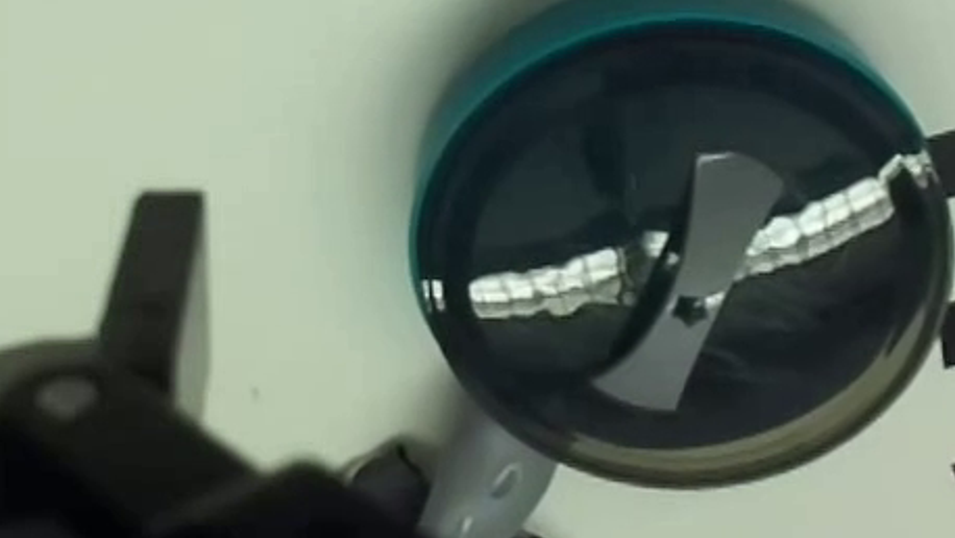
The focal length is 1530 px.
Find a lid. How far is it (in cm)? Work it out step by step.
Position in the image: (684, 205)
Edges: (441, 342), (929, 166)
Span in the image = √((929 - 441)² + (342 - 166)²) = 519 px
True span ≈ 11.0 cm
Distance = focal length · true span / span in the image = 1530 · 11.0 / 519 = 32.4 cm
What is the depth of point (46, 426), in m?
0.111
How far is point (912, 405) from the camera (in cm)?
38.6
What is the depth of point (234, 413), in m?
0.395
